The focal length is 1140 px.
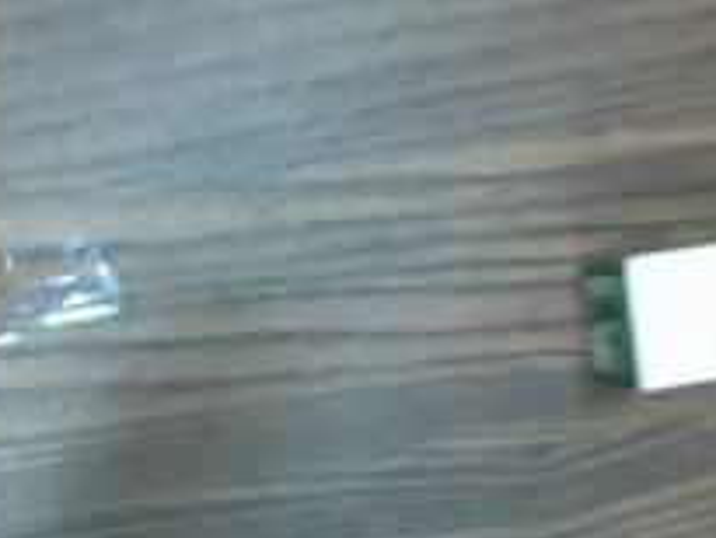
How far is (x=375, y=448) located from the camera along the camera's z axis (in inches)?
10.53

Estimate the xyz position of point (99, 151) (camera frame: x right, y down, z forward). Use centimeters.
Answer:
(-5.7, -2.5, 26.1)

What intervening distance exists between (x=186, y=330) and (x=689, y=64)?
0.138 m

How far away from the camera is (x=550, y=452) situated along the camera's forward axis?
10.79 inches

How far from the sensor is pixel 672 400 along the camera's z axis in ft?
0.917

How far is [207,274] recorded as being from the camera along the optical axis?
263mm

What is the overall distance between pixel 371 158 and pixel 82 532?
109mm

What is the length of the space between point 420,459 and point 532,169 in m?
0.075

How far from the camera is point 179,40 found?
265 mm

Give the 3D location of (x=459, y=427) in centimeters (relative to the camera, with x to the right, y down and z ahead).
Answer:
(2.5, 3.9, 27.1)

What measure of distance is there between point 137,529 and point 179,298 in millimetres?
54

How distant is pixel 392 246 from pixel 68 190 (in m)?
0.075

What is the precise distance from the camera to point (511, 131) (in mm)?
276

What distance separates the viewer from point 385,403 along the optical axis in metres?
0.268

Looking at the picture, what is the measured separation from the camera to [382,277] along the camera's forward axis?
10.61 inches

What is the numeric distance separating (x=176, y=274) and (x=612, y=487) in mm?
118

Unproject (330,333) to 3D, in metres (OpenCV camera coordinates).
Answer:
(-0.006, 0.016, 0.267)

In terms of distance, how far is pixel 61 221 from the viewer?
0.849ft
